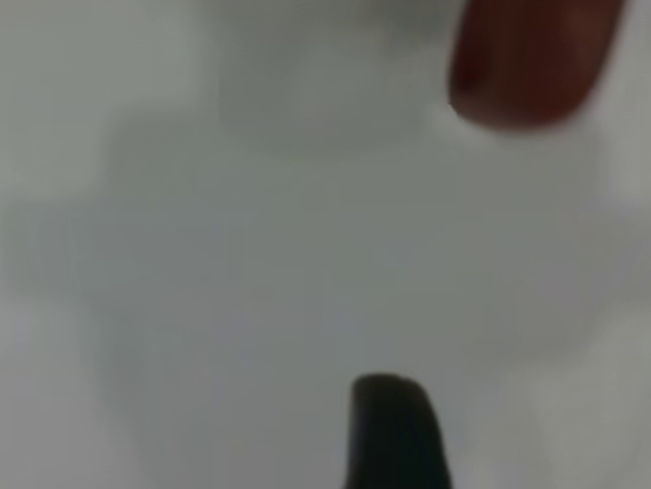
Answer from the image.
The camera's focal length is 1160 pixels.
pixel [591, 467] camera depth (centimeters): 29.7
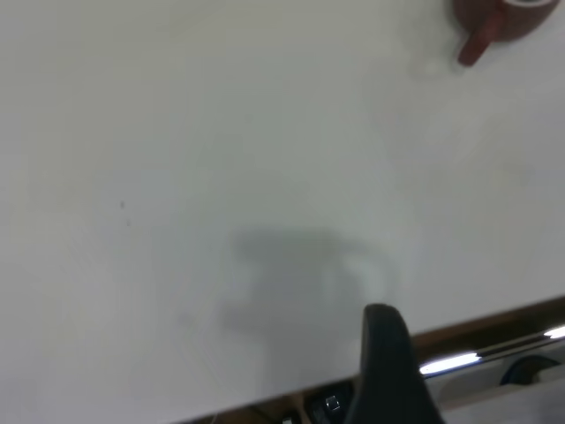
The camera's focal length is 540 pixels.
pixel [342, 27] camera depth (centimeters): 55.1
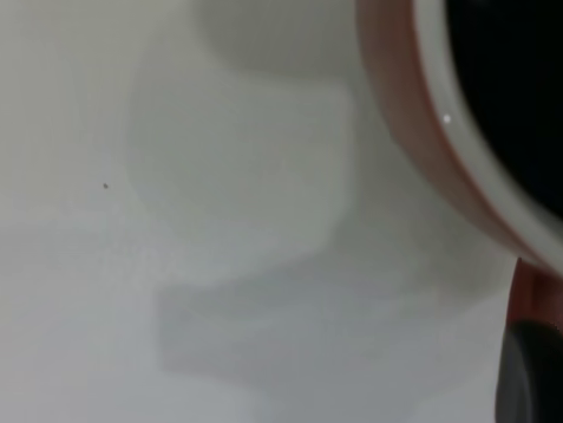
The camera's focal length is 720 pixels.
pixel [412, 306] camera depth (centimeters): 18.8
